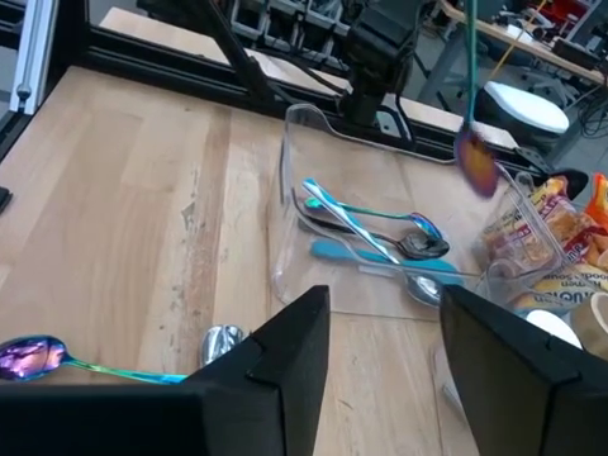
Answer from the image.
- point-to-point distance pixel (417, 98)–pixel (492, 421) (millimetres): 2769
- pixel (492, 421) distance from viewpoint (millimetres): 73
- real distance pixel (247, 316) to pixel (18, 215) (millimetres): 192
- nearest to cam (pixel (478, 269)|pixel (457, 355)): pixel (457, 355)
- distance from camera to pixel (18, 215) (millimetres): 337
